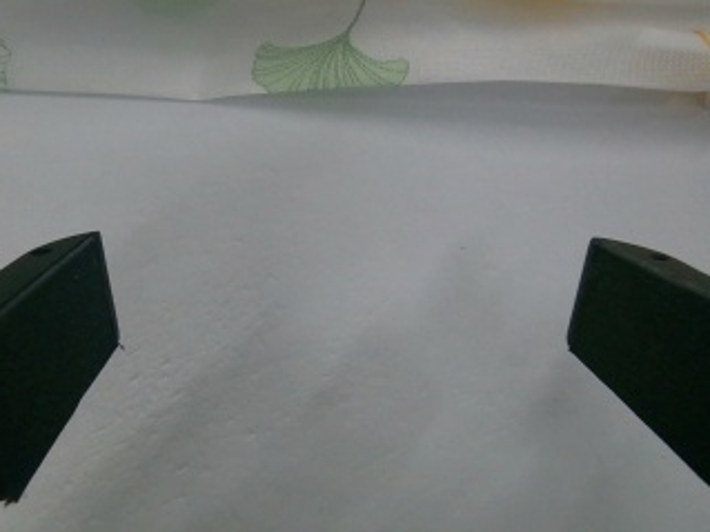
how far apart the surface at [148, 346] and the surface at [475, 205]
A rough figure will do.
104 mm

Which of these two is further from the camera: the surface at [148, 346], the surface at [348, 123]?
the surface at [348, 123]

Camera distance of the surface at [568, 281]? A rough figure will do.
141 mm

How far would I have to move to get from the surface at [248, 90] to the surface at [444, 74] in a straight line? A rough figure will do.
71 mm

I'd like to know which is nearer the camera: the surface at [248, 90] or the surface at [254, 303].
the surface at [254, 303]

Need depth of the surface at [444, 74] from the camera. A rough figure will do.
176 mm

